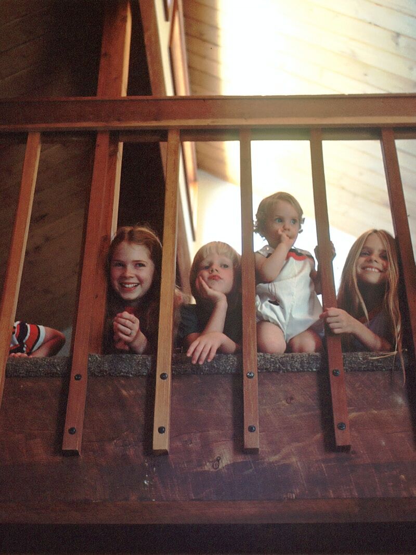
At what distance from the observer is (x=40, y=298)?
3867 mm

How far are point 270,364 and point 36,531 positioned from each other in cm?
69

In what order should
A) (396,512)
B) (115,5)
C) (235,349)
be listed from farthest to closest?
(115,5), (235,349), (396,512)

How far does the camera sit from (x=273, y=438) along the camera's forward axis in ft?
4.56

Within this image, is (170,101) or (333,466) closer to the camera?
(333,466)

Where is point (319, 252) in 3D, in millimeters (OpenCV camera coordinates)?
(278, -64, 1571)

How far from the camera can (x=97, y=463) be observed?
1.38 metres

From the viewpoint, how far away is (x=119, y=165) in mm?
1857

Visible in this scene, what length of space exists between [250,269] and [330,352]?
28cm

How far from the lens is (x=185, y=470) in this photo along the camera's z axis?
53.7 inches

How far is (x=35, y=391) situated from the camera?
1452 mm

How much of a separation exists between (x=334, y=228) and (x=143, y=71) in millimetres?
2685

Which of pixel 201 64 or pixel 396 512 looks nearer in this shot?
pixel 396 512

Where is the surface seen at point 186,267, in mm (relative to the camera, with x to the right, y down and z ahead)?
(-132, -62, 3936)

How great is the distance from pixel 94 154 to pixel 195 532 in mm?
1025

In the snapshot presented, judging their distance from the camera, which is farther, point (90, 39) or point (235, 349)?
point (90, 39)

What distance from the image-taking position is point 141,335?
1571 mm

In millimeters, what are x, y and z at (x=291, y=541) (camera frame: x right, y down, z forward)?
(200, 630, 1506)

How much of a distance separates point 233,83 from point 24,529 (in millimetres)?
3490

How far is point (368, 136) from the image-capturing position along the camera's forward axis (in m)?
1.78

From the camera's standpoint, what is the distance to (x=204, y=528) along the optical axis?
148cm

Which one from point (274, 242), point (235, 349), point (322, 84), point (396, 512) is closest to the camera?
point (396, 512)

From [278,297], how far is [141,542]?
713 millimetres
